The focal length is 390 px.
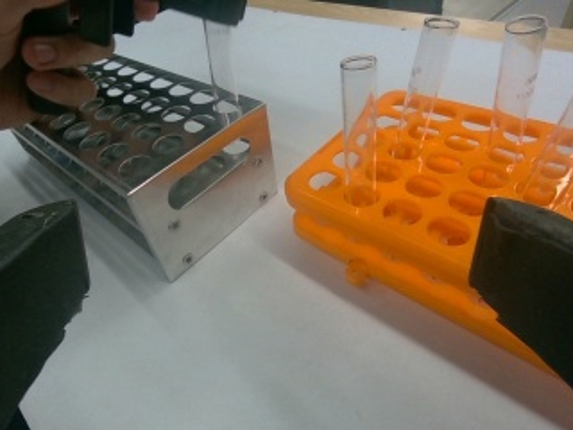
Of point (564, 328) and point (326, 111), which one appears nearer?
point (564, 328)

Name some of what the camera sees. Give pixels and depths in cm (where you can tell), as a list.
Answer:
- orange rack (444,206): 19.3 cm
- clear glass test tube (219,68)
- silver metal rack (140,135): 22.6 cm

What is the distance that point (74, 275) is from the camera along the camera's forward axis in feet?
0.253

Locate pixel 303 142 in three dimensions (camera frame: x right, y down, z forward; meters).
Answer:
(0.013, -0.060, 0.326)

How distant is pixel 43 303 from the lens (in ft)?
0.222

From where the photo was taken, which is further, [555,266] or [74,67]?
[74,67]

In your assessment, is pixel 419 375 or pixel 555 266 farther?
pixel 419 375

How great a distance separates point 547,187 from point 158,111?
0.695 ft

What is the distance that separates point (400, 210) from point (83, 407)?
7.39 inches

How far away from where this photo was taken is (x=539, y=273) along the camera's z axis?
2.96 inches

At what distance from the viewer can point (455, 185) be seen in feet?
0.666

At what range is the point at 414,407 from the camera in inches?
6.97

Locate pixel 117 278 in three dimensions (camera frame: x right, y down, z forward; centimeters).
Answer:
(-11.0, 4.1, 24.4)

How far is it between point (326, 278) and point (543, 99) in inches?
9.76

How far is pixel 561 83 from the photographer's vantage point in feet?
1.140

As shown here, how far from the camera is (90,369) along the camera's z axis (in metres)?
0.200

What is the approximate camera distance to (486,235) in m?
0.084

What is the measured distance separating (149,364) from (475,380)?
159 mm
